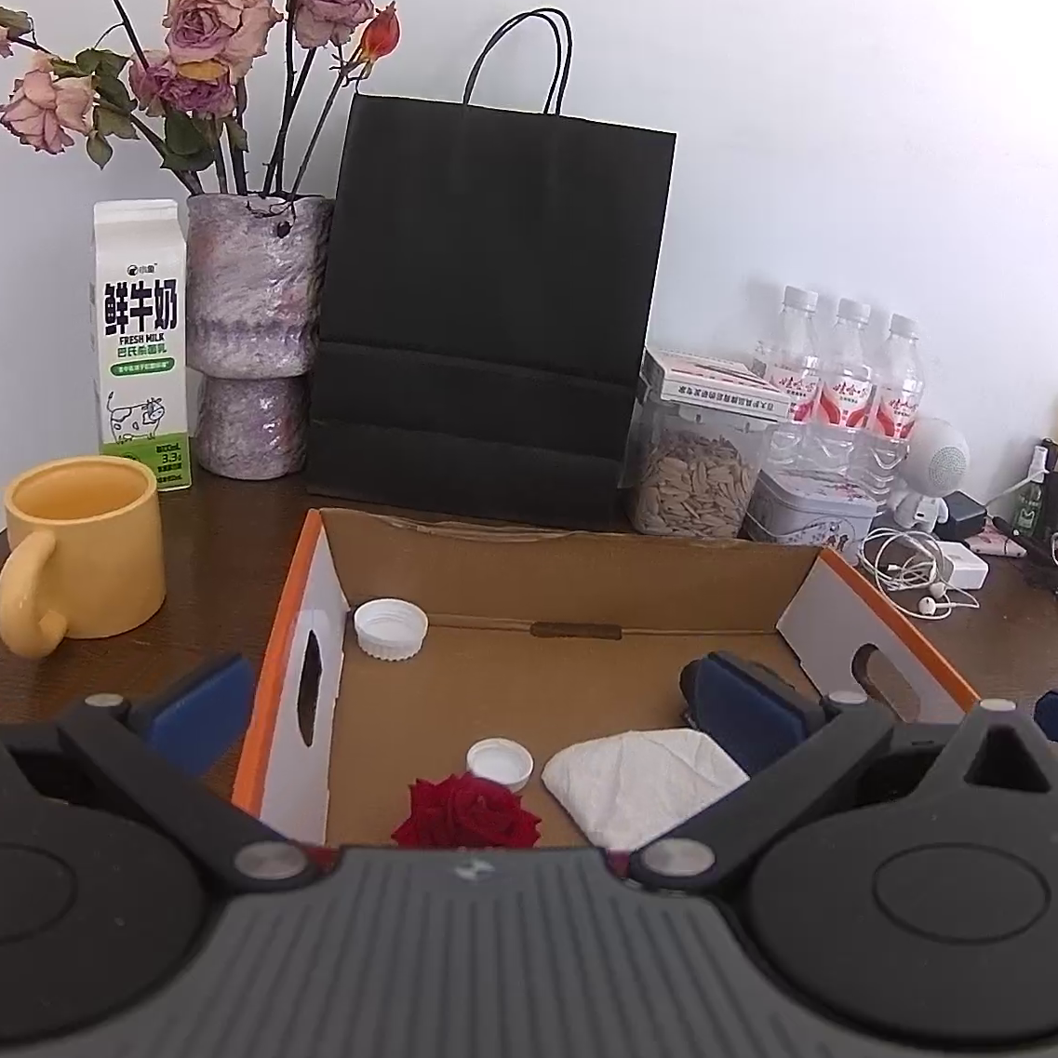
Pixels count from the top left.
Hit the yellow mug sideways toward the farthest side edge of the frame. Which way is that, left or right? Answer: right
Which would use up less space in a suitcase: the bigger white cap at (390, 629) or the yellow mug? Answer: the bigger white cap
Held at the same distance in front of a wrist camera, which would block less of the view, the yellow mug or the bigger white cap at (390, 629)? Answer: the bigger white cap
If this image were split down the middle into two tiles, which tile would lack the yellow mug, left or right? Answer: right
